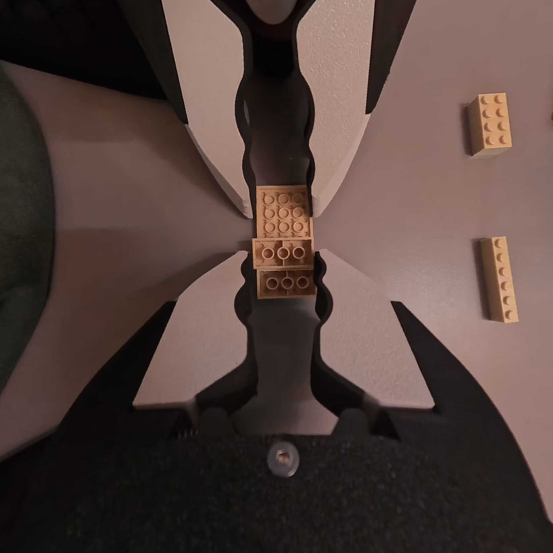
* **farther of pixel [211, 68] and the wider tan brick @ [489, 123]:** wider tan brick @ [489, 123]
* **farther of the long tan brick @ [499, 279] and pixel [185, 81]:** long tan brick @ [499, 279]
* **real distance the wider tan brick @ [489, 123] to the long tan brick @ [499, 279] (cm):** 8.9
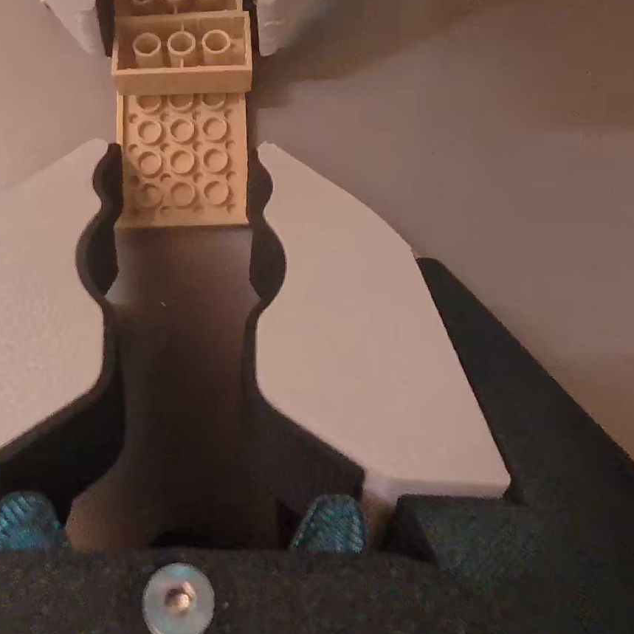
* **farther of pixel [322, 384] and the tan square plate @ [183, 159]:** tan square plate @ [183, 159]
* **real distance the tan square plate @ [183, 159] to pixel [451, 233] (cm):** 6.6
